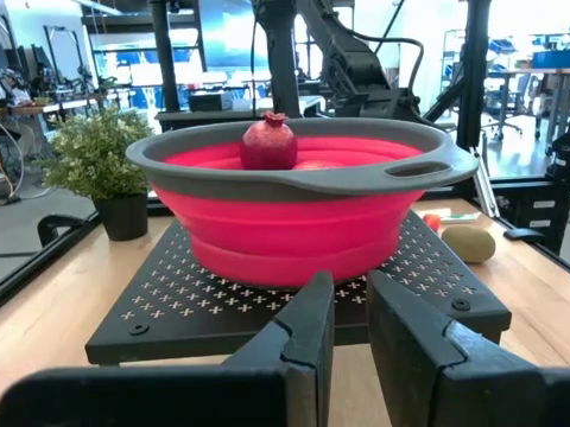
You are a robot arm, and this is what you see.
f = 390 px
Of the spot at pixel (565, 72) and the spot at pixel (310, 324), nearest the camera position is the spot at pixel (310, 324).
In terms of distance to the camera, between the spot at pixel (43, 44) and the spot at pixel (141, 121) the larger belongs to the spot at pixel (43, 44).
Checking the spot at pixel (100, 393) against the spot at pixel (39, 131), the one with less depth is the spot at pixel (100, 393).
